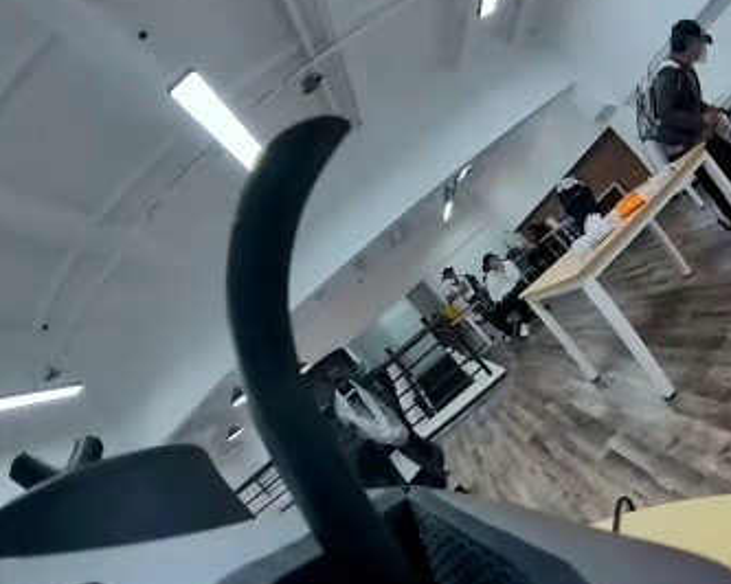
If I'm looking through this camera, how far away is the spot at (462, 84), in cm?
roughly 367.5 centimeters
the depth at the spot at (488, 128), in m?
roughly 3.563 meters
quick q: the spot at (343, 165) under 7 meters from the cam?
yes
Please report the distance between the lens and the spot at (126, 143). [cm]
roughly 241.6 centimeters
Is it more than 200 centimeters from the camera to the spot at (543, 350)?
yes
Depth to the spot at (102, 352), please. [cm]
roughly 382.8 centimeters
